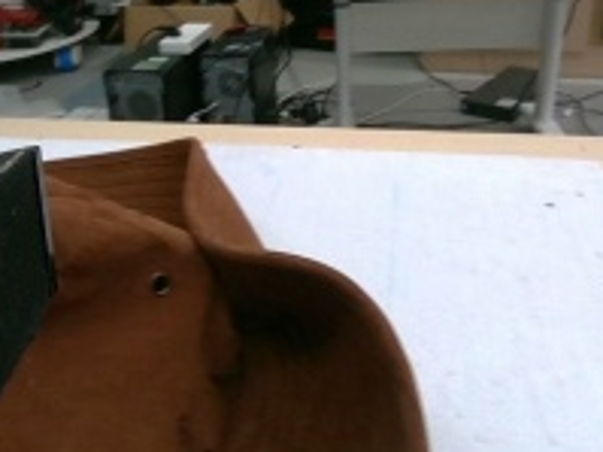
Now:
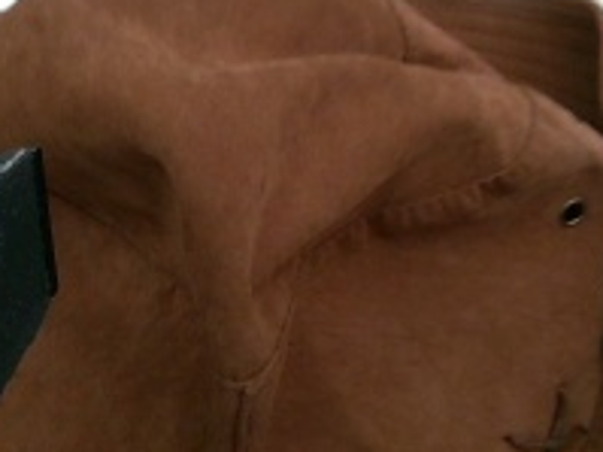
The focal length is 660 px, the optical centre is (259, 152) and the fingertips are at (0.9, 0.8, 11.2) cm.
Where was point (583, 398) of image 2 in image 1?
[203, 425]
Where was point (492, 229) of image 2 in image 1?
[97, 311]
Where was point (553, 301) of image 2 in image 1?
[158, 355]
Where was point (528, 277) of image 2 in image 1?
[135, 341]
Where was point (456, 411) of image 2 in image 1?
out of view
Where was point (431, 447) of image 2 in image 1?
out of view
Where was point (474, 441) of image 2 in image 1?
out of view
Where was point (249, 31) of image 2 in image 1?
out of view
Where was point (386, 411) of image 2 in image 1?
out of view
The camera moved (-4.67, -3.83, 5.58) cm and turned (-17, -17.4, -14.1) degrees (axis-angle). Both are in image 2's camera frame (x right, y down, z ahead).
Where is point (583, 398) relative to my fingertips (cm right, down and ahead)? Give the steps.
Match in image 1: (203, 425)
Lens distortion: small
Without the rotation = (203, 425) rotated by (17, 17.4, 14.1) degrees = (364, 221)
Shift in x = 364 - 583 = -219 px
Pixels from centre = 364 - 259 = 105 px
Depth = (focal length * move right - pixels from centre * move ahead) / shift = (660 * (-4.67) - 105 * 5.58) / (-219) = (-3082.2 - 585.9) / (-219) = -3668.1 / (-219) = 16.7 cm
Right of the camera = (x - centre x) * depth / focal length = (583 - 259) * 16.7 / 660 = 8.2 cm
Down from the camera = (y - centre y) * depth / focal length = (398 - 152) * 16.7 / 660 = 6.2 cm
Offset = (right, down, depth) - fingertips = (8.2, 6.2, 16.7) - (0.9, 0.8, 11.2) = (7.3, 5.4, 5.5) cm
Would closing now pinch that exact spot? no
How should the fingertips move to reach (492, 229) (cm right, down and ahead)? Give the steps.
Match in image 1: (97, 311)
Lens distortion: small
Without the rotation = (97, 311) rotated by (17, 17.4, 14.1) degrees = (293, 93)
Shift in x = 293 - 492 = -199 px
Pixels from centre = 293 - 259 = 34 px
Depth = (focal length * move right - pixels from centre * move ahead) / shift = (660 * (-4.67) - 34 * 5.58) / (-199) = (-3082.2 - 189.72) / (-199) = -3271.92 / (-199) = 16.4 cm
Right of the camera = (x - centre x) * depth / focal length = (492 - 259) * 16.4 / 660 = 5.8 cm
Down from the camera = (y - centre y) * depth / focal length = (229 - 152) * 16.4 / 660 = 1.9 cm
Offset = (right, down, depth) - fingertips = (5.8, 1.9, 16.4) - (0.9, 0.8, 11.2) = (4.9, 1.1, 5.2) cm
Would closing now pinch that exact spot? no
